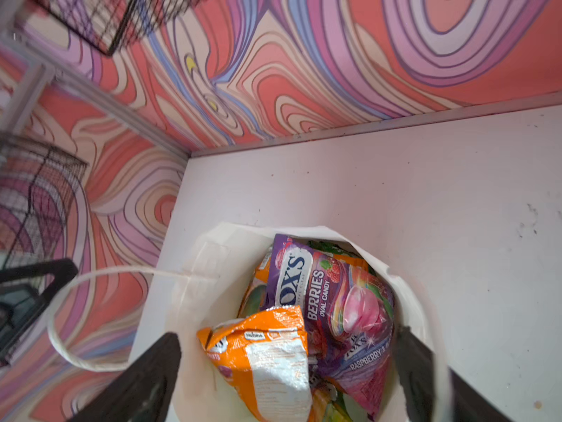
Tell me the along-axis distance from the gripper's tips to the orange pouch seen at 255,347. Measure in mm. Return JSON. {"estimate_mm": 77}
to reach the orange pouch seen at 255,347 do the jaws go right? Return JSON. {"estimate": false}
